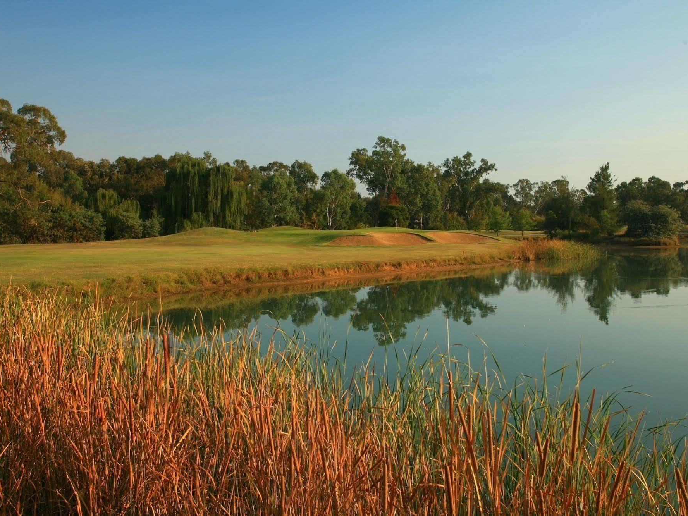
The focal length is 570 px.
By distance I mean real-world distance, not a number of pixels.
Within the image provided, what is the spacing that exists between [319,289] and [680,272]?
15968 mm

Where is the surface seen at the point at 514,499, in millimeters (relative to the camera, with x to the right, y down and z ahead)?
(803, 1141, 2701)

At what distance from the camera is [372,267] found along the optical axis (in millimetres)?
23325

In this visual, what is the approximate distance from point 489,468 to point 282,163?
7346 cm

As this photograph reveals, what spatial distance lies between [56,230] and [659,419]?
41.6m

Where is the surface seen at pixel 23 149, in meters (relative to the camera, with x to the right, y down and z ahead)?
(-19.97, -6.76, 35.72)

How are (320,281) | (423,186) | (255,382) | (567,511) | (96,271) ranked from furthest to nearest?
(423,186)
(320,281)
(96,271)
(255,382)
(567,511)

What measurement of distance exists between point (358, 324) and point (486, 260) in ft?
57.9

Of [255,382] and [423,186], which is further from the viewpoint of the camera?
[423,186]

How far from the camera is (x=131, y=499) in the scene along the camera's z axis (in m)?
3.06

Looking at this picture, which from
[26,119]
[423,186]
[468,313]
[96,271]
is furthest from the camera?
[423,186]

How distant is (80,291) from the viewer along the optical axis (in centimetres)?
1431

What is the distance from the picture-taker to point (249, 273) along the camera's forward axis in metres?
19.2

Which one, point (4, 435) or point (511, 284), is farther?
point (511, 284)

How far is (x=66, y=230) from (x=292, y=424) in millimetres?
42463

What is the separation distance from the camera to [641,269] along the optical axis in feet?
85.8

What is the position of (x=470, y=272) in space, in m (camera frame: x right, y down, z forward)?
(5.38, 0.64, 24.44)

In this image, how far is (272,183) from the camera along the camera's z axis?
54.4 meters

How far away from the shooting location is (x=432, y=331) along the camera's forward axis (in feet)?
36.1

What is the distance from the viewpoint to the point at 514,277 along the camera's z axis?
22.9 metres

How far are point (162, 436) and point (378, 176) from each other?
65256mm

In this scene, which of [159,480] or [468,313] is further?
[468,313]

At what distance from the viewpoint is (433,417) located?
4.21 m
